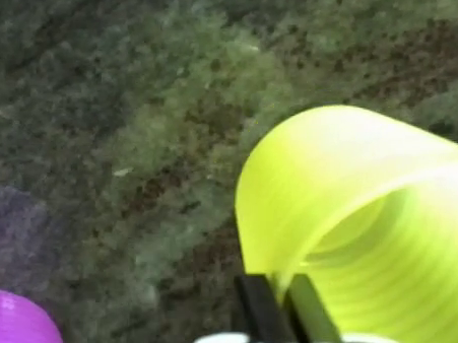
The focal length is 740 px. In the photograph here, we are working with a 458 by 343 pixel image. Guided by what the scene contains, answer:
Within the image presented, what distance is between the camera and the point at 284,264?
164 millimetres

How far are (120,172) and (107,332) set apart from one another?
0.233 ft

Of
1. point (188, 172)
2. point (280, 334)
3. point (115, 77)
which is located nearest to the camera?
point (280, 334)

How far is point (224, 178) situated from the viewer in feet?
0.95

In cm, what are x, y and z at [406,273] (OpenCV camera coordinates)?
(5.2, 3.1, 22.8)

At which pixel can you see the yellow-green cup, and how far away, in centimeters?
[331,175], 17.8 centimeters

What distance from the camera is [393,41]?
0.29 m

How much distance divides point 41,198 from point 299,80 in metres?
0.10

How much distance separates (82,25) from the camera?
0.842ft

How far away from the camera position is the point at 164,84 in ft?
0.89

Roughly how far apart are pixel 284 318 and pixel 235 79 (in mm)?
144

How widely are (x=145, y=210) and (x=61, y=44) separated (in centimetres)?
7.0

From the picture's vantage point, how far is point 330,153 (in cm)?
19.0

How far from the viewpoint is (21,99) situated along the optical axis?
0.26 meters

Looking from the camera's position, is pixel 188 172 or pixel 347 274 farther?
pixel 188 172

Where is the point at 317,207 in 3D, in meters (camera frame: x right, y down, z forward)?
(0.019, 0.008, 0.168)

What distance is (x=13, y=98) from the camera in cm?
25.8
